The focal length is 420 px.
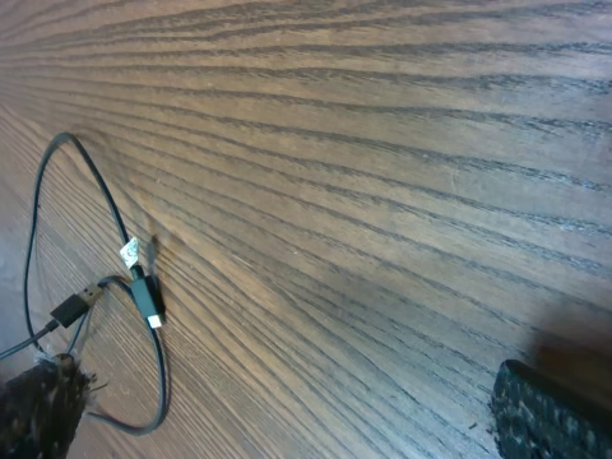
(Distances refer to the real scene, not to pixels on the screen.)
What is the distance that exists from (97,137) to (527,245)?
0.769 ft

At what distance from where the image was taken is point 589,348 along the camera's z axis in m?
0.095

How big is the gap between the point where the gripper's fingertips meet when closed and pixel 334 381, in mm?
56

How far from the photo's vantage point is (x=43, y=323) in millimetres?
355

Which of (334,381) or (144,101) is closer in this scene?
(334,381)

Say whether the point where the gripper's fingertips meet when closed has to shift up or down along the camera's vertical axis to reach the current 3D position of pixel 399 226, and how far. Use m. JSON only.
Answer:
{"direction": "up", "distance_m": 0.035}

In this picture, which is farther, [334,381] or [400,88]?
[334,381]

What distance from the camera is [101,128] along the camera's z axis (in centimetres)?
23.8

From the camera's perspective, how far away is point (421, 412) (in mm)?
125

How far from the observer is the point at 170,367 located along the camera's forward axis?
22.1cm

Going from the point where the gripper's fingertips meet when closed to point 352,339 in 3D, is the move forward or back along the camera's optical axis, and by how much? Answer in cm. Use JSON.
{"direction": "forward", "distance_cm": 4.4}

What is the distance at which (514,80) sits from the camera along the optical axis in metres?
0.098

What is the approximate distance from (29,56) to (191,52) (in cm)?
20.8

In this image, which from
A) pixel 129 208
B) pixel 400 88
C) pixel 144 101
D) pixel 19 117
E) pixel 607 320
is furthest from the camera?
pixel 19 117

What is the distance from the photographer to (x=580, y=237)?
0.094 meters

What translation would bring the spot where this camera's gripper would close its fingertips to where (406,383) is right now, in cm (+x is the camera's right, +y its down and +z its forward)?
(3.3, 1.3, 3.3)

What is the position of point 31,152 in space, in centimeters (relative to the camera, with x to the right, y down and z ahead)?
(-22.0, -6.2, 32.3)

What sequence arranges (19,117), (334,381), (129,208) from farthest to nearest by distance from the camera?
(19,117)
(129,208)
(334,381)

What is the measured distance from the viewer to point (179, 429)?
8.77 inches

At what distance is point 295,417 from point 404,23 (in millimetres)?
142

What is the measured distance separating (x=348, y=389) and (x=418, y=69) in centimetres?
10.4

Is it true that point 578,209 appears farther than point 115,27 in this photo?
No

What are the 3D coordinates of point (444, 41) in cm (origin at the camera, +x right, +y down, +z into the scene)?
(3.6, -4.9, 10.7)

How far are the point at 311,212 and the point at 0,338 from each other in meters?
0.505

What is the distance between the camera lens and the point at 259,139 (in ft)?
0.508

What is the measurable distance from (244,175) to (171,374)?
125 mm

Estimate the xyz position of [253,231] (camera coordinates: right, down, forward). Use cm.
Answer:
(-2.1, 0.1, 16.3)
